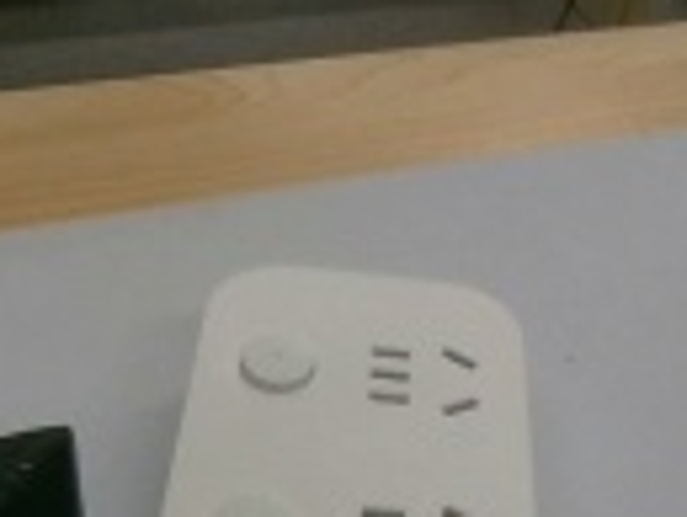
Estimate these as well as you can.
The spot at pixel (23,2) — depth? Answer: 167.6 centimetres.
Please tell me the depth of the spot at pixel (61,343) as seen from the camera. Answer: 27.7 centimetres.
distance camera the spot at pixel (476,455) Answer: 21.7 centimetres.
Please compute the straight-line distance between the spot at pixel (61,343) and the spot at pixel (279,109). Answer: 14.9 centimetres.
Give an estimate of the distance between the spot at pixel (657,162) and the spot at pixel (23,2). Answer: 144.9 centimetres.
